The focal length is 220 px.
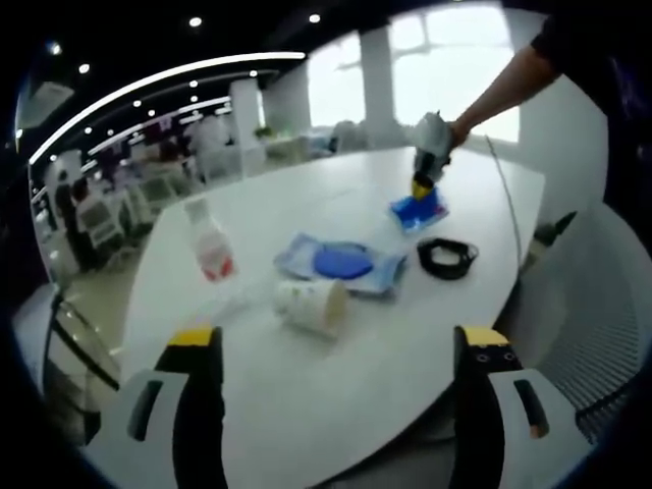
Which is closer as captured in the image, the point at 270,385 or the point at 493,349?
the point at 493,349

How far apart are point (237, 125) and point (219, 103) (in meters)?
1.156

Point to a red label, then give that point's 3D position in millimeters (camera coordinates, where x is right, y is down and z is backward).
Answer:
[225,267], at (-149, 38, -267)

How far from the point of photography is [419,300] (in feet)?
0.966

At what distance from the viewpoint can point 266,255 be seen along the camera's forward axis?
42.9 centimetres

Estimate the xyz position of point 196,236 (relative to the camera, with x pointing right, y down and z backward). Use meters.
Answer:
(-0.179, -0.003, -0.238)

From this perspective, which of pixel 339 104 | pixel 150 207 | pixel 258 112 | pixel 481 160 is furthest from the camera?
pixel 258 112

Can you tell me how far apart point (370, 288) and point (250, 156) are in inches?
122.23

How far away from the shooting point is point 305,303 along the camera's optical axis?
0.238 meters

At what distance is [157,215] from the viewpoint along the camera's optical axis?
5.894ft

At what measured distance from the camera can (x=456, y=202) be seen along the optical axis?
1.955 ft

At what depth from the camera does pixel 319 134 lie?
10.225 ft

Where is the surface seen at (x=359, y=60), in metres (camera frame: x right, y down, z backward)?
(0.398, -2.942, -2.645)

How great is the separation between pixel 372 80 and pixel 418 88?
2.779 ft

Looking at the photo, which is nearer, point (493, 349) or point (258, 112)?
point (493, 349)

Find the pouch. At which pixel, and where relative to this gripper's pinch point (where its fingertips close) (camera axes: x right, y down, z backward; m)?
[417, 212], offset (0.185, -0.110, -0.331)

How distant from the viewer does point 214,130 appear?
206.3 centimetres

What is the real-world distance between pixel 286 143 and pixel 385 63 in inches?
80.24

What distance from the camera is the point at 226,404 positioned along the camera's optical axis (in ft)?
0.547

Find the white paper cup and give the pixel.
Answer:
(311, 304)
